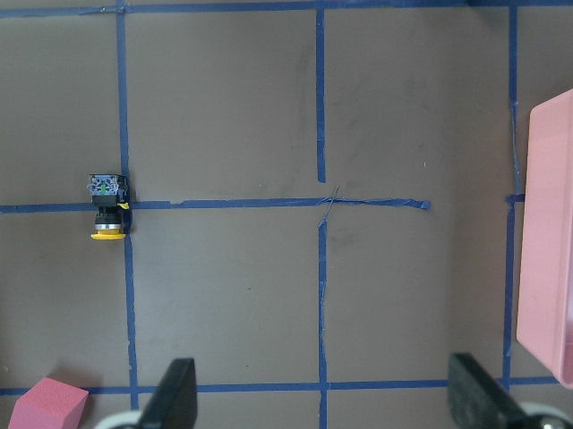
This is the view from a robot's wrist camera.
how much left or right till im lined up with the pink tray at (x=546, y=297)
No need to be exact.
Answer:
Right 27 cm.
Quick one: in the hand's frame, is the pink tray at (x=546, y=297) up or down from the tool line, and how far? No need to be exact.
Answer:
Down 6 cm.
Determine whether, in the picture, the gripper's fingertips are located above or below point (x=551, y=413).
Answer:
Above.
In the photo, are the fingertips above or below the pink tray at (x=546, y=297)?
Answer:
Below.
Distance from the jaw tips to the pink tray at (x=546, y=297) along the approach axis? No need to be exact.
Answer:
30 cm.
